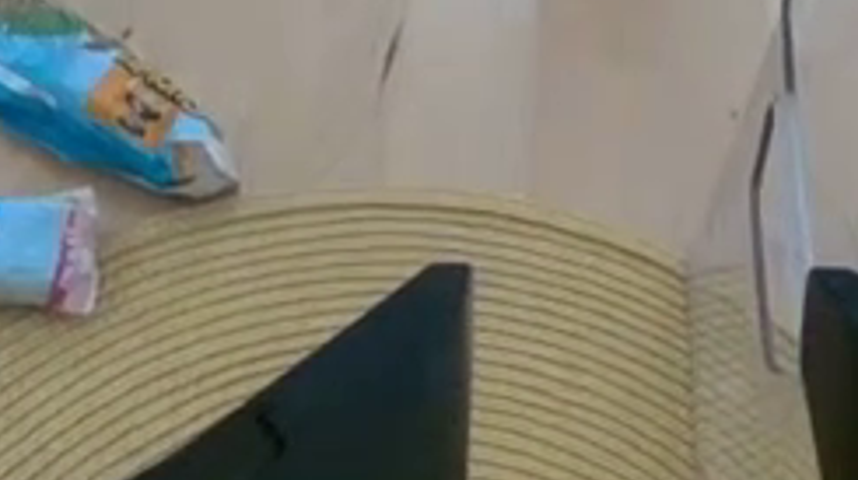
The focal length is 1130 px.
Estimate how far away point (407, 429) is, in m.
0.073
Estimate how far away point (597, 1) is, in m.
0.436
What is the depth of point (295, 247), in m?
0.338
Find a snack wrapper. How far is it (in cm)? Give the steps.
Position in the image: (50, 75)
Edge pixels: (21, 136), (91, 26)
Size in pixels = √((91 - 21)² + (136 - 26)²) = 130 px
True size ≈ 3.9 cm
Distance = focal length × true size / size in pixels = 1130 × 3.9 / 130 = 33.9 cm
